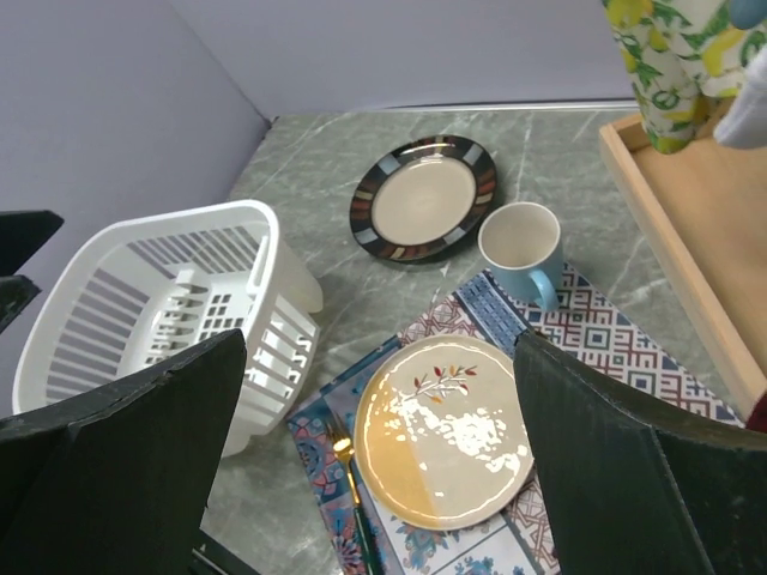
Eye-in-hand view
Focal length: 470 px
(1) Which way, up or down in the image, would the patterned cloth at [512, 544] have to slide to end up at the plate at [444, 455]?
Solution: up
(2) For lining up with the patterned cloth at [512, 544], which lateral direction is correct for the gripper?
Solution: right
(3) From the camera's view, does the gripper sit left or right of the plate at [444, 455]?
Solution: left
